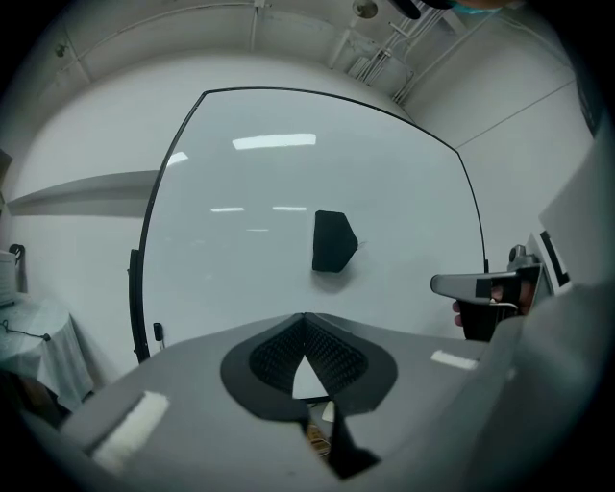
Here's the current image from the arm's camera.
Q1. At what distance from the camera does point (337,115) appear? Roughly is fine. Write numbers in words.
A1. thirty-five centimetres

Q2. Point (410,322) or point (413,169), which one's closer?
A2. point (410,322)

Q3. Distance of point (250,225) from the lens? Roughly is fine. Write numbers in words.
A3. twenty-seven centimetres

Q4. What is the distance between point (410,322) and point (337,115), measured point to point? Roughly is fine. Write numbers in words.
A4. sixty-two centimetres

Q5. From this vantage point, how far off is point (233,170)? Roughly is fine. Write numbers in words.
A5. twenty-eight centimetres

